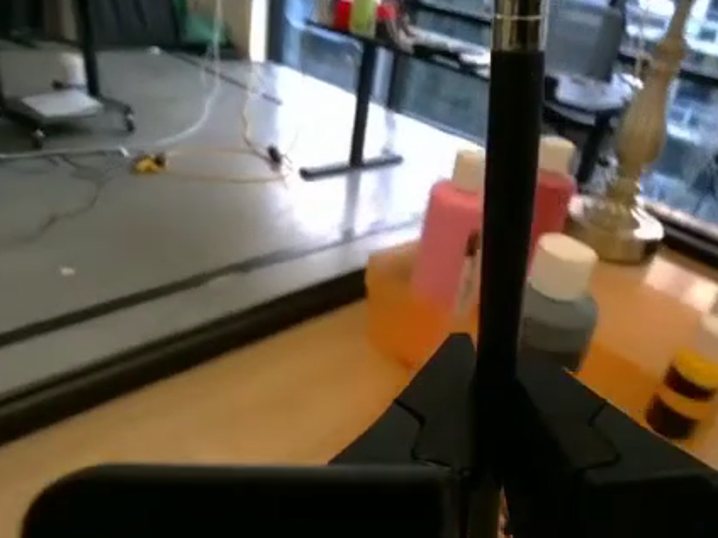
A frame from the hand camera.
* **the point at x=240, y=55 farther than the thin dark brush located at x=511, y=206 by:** 5.07 m
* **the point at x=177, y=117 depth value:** 3.57 m
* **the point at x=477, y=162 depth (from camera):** 0.34 m
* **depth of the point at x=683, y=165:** 3.03 m
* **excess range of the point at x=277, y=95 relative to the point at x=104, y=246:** 2.22 m
